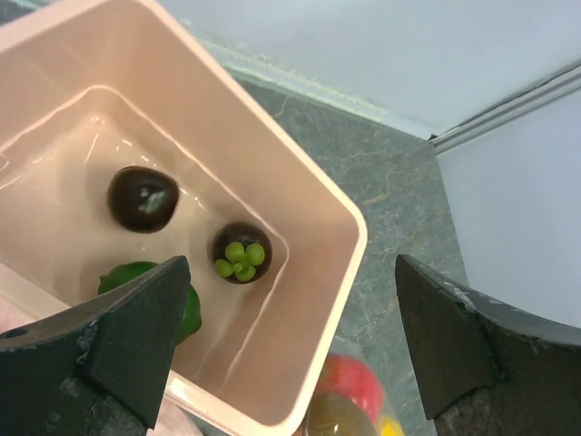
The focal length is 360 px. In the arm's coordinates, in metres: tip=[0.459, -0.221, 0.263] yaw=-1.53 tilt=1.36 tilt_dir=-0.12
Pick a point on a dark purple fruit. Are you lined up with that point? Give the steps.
Dark purple fruit: pixel (142, 195)
Spot straight below the gripper: (135, 326)
Error right in the picture ≈ -0.026 m
Error up in the picture ≈ 0.104 m
Picture right, in the arm's axes = (cos(yaw), sin(yaw)) = (cos(-1.53), sin(-1.53)) = (0.041, -0.999)
Picture up, in the arm's axes = (-sin(yaw), cos(yaw)) = (0.999, 0.041)
Move = error right × picture right + error up × picture up = -0.026 × (0.041, -0.999) + 0.104 × (0.999, 0.041) = (0.103, 0.030) m
Target = tip + move = (0.459, -0.221) + (0.103, 0.030) = (0.562, -0.191) m
Length of the move = √(0.103² + 0.030²) = 0.107 m
Lined up (within 0.02 m)? 0.107 ≥ 0.02, so no
